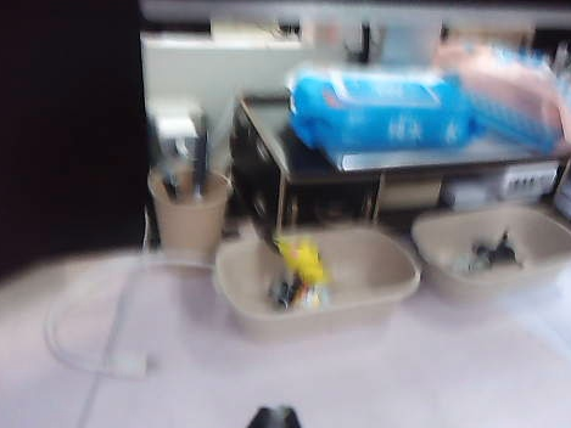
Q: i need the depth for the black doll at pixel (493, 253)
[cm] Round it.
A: 61
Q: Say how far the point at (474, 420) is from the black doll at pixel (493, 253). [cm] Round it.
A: 23
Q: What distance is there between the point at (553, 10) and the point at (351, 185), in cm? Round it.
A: 29
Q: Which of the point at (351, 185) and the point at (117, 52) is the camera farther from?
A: point at (351, 185)
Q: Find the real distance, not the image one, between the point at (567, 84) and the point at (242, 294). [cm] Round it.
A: 43
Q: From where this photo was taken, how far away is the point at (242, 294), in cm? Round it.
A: 53
